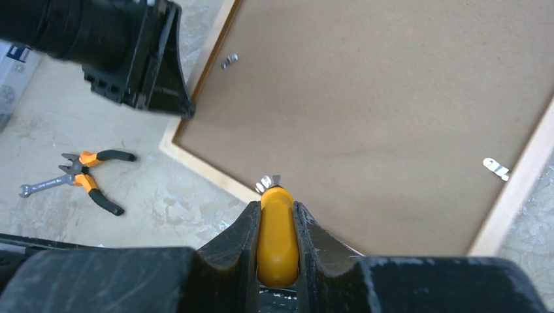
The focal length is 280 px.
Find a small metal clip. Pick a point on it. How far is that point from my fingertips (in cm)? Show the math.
Where the fingertips would meet: pixel (278, 210), depth ≈ 14.8 cm
Small metal clip: pixel (491, 164), depth ≈ 22.3 cm
Ahead = object depth − fingertip depth = 22.3 − 14.8 = 7.5 cm
Right of the fingertips ≈ 16.8 cm
Down from the fingertips ≈ -2.3 cm
Total distance = √(ahead² + right² + down²) = √(7.5² + 16.8² + (-2.3)²) = 18.5 cm
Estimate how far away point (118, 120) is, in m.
0.388
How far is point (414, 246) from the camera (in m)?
0.243
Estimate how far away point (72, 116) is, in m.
0.424
